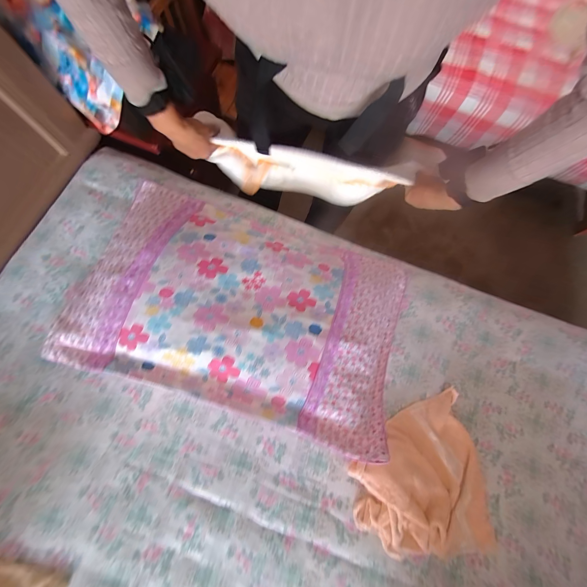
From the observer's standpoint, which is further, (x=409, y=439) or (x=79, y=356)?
(x=409, y=439)

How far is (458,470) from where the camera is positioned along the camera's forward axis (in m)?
0.515

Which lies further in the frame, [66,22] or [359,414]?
[66,22]

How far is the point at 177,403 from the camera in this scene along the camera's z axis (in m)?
0.532

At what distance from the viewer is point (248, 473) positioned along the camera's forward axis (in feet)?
1.643

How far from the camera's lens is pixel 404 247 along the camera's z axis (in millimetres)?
1277

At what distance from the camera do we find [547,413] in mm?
579

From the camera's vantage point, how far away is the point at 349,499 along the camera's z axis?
1.664 ft

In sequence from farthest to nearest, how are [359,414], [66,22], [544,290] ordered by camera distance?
[544,290], [66,22], [359,414]

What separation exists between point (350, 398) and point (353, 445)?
0.255 feet

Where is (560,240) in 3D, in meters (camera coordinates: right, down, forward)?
(1.531, -0.304, 1.427)

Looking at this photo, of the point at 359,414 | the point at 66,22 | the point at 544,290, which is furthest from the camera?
the point at 544,290

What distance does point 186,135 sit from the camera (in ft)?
1.510

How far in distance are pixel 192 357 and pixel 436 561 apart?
24.14 inches

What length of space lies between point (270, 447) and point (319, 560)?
0.703 feet

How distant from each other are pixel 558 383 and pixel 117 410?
3.293 feet

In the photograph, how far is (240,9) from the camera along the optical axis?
0.727ft

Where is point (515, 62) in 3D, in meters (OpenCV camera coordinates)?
(0.820, -0.853, 0.919)

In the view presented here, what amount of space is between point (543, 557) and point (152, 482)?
780 mm

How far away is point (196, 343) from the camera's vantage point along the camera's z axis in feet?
1.535

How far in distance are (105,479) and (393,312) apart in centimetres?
69.0

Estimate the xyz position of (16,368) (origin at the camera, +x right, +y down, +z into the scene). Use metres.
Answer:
(-0.571, 0.155, 0.513)
